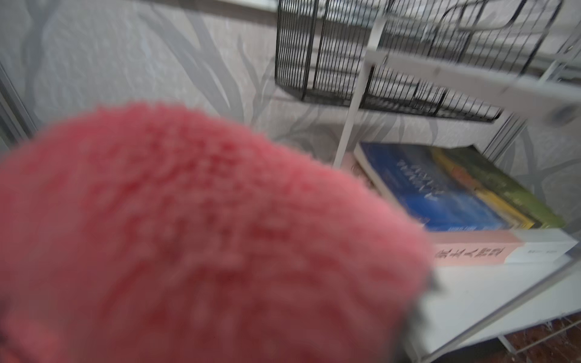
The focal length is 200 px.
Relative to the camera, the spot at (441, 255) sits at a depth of 8.0 in.
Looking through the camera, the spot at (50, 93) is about 13.6 in away.
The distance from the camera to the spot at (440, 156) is 12.0 in.
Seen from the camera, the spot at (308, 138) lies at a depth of 20.5 in.
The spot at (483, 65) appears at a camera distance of 19.4 in.
